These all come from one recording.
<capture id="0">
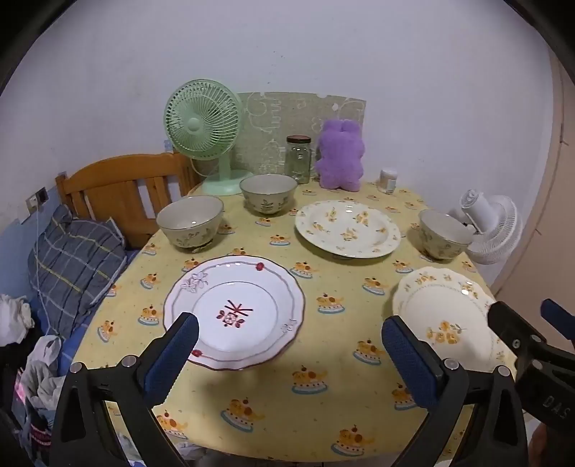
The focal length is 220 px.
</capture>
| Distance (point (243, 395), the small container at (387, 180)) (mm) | 651 |
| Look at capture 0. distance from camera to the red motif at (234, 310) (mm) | 277 |
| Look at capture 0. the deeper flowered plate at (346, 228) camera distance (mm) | 447 |
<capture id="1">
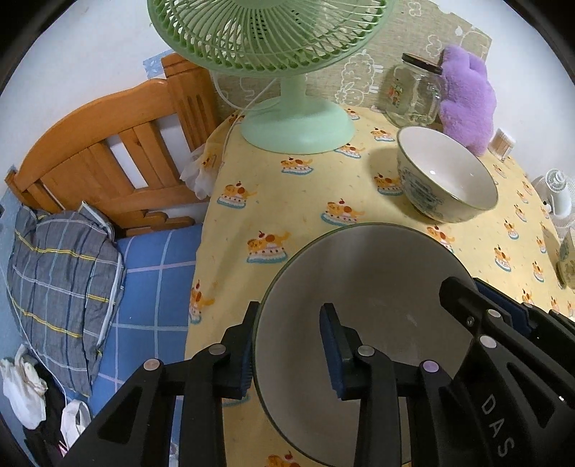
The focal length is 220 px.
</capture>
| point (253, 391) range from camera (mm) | 135 |
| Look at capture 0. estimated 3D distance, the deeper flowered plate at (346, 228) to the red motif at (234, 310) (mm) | 286 |
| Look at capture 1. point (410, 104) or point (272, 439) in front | point (272, 439) |
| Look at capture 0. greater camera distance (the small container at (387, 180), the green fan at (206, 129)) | small container |
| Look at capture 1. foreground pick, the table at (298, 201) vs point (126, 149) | table at (298, 201) |
